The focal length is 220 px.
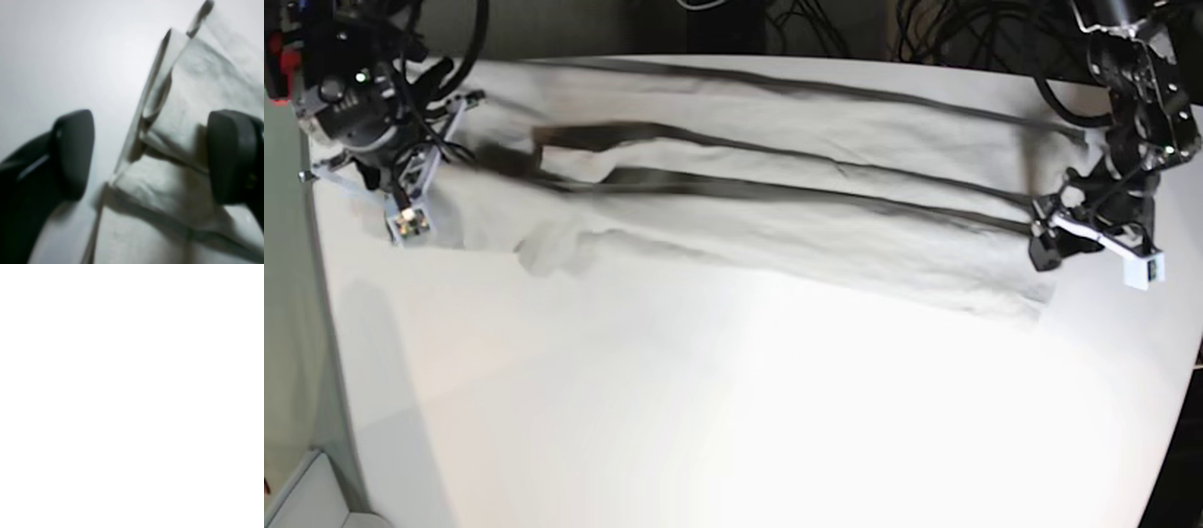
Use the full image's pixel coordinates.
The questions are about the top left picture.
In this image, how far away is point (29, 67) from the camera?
128 mm

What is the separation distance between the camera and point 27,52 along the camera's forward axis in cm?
13.0

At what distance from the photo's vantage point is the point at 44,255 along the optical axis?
0.371ft

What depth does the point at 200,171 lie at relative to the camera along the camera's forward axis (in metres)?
0.11

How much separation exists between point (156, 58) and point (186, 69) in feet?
0.07

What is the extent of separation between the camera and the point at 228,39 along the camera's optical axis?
0.468ft

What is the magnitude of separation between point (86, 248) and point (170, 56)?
12.0cm

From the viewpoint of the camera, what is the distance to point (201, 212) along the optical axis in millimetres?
104

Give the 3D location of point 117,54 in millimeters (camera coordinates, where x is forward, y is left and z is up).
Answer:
(137, 8, 47)

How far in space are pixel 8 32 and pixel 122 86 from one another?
0.226ft

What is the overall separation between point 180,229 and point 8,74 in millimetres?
128

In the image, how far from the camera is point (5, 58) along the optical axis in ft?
0.42

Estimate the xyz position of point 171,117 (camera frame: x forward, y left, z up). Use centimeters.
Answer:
(11.8, -2.2, 0.8)

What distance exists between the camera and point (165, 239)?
122mm
